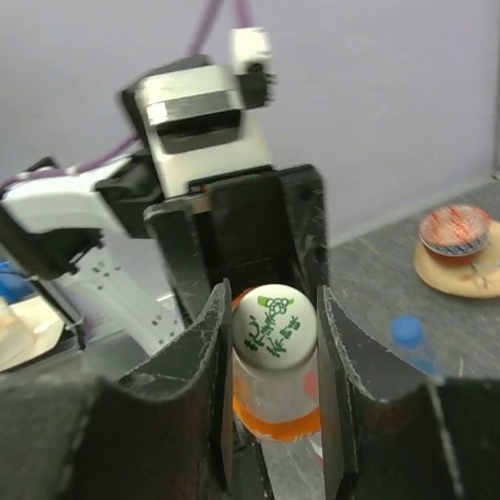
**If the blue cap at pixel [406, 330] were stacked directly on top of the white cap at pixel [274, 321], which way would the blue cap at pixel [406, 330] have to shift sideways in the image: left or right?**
left

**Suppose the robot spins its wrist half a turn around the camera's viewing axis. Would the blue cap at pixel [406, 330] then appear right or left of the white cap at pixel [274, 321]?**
left

